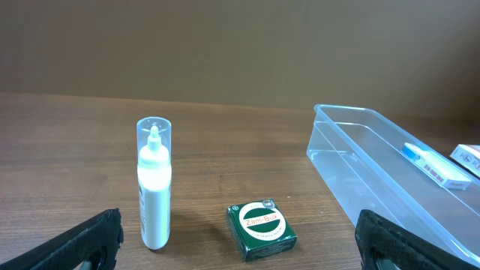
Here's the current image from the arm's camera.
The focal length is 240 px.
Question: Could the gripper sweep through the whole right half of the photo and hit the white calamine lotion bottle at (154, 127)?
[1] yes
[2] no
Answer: 2

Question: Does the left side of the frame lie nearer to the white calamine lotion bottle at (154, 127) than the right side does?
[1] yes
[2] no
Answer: 1

